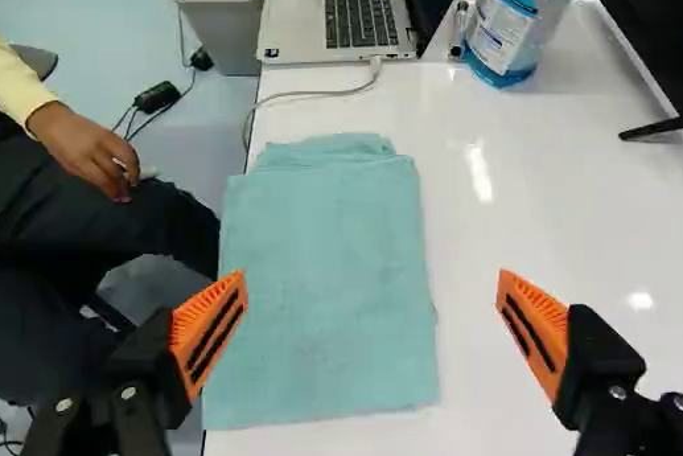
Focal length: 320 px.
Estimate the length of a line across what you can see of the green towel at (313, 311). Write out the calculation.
Actual size ≈ 26.5 cm
Opposite edges: (297, 143), (324, 418)
Size in the image = √((324 − 297)² + (418 − 143)²) = 276 px
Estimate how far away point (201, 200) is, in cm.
123.7
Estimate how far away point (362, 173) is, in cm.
34.0
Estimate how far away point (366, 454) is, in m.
0.227
